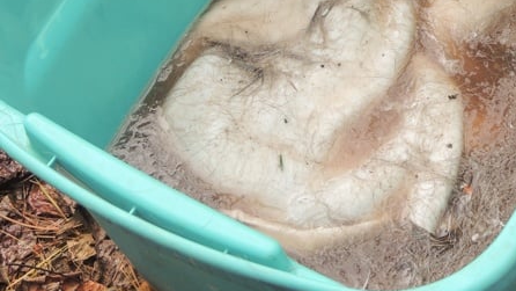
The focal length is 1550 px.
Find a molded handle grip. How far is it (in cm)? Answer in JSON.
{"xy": [144, 195], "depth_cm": 103.3}
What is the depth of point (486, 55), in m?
1.375
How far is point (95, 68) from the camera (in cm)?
131.0
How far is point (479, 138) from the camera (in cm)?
132.0
